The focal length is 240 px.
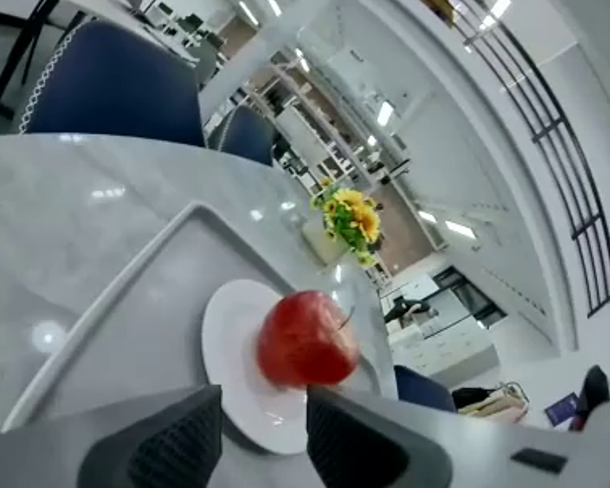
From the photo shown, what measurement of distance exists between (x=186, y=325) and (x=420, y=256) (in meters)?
6.657

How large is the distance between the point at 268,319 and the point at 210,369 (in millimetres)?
57

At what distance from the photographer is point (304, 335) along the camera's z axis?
0.158 m

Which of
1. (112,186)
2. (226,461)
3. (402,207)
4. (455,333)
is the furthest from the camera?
(402,207)

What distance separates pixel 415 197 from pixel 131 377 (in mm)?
6492

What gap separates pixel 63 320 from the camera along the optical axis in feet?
0.301

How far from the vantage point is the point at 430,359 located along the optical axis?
3501 millimetres

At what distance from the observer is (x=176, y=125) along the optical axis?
16.67 inches

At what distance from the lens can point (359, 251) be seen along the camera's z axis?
1.812 ft

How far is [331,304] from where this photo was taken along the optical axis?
0.619ft

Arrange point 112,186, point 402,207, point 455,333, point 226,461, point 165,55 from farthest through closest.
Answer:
point 402,207 → point 455,333 → point 165,55 → point 112,186 → point 226,461

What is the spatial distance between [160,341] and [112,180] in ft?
0.541

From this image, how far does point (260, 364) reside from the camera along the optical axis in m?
0.173

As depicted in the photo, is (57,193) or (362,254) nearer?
(57,193)

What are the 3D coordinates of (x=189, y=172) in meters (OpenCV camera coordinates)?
(-0.160, -0.106, 0.319)

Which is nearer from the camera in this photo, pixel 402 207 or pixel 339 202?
pixel 339 202

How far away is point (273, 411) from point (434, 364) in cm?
413.5

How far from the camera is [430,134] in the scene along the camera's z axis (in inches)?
142.69

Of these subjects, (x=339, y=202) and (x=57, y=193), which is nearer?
(x=57, y=193)

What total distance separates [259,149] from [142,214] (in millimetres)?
673

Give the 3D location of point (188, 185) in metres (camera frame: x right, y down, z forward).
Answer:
(-0.150, -0.080, 0.295)

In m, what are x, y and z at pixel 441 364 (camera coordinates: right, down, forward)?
(2.103, 1.735, 3.265)

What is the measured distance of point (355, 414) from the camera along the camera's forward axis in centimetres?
6.8
